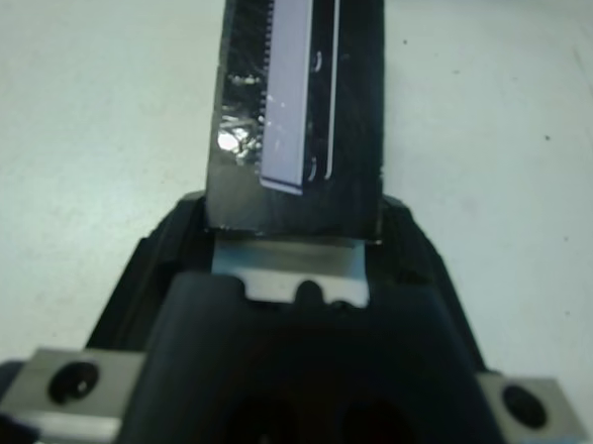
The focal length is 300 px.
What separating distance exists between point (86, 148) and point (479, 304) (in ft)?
0.595

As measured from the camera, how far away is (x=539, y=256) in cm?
14.7

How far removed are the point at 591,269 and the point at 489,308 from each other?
0.226ft

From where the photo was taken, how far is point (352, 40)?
0.350 ft

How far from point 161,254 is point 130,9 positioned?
140 mm

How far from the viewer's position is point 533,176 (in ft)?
0.519

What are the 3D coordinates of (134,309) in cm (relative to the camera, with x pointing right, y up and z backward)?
(-3.5, -1.9, -6.4)

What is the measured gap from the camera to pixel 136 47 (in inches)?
5.46

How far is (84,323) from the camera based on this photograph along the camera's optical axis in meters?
0.102

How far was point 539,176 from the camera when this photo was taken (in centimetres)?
15.9

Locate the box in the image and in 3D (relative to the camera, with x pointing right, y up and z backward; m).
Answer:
(294,103), at (-0.001, 0.040, -0.100)

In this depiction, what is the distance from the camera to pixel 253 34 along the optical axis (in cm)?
10.6

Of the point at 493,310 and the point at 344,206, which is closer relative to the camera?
the point at 344,206

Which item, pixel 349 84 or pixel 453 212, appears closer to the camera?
pixel 349 84

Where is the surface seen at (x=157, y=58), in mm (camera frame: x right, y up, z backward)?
(-66, 78, -139)

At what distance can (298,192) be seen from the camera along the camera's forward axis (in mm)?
95

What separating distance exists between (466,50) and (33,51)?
0.723 ft

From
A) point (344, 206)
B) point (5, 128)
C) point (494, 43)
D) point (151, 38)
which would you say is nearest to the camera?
point (344, 206)
